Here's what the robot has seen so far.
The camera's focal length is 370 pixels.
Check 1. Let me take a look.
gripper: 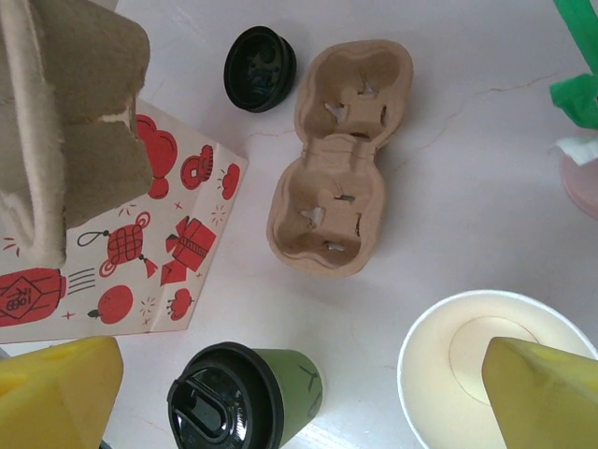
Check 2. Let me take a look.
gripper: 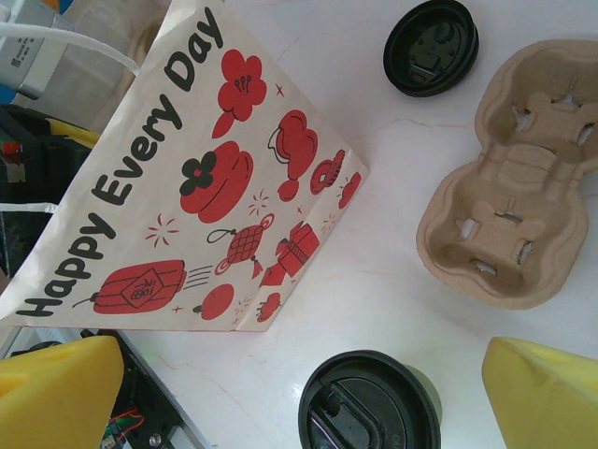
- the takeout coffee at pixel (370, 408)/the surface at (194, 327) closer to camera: The takeout coffee at pixel (370, 408).
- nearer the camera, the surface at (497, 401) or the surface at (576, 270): The surface at (497, 401).
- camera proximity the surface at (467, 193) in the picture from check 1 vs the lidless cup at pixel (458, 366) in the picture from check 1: The lidless cup at pixel (458, 366) in the picture from check 1.
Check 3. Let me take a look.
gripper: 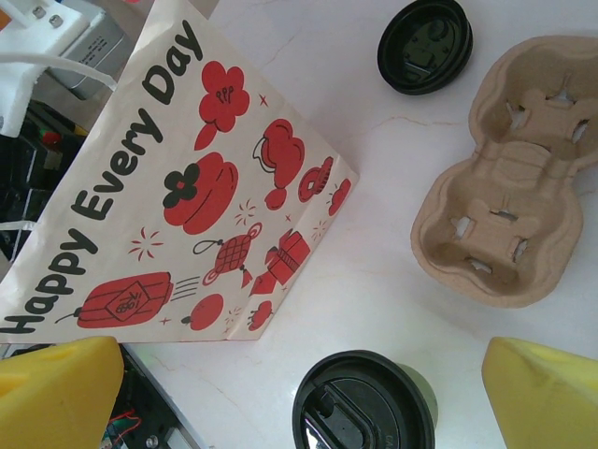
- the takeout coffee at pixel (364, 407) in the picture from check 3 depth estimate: 8 in.
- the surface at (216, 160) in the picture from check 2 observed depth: 9 in.
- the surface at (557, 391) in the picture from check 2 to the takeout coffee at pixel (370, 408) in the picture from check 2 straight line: 6 in.
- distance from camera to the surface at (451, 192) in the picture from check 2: 12 in.
